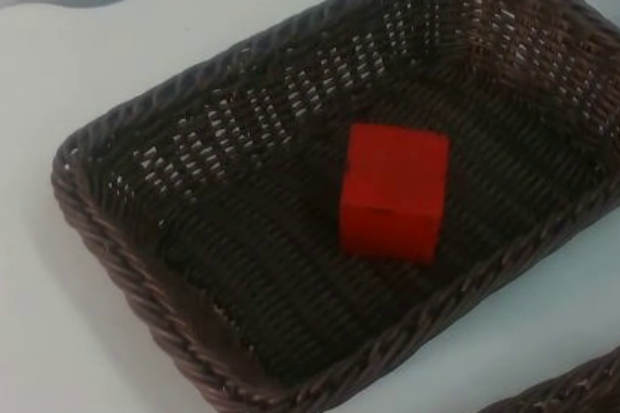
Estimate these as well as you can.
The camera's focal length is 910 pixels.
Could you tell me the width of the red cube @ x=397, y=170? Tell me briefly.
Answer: The real-world width of the red cube @ x=397, y=170 is close to 0.048 m.
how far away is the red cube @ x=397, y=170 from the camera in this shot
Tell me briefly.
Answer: The depth of the red cube @ x=397, y=170 is 0.442 m.
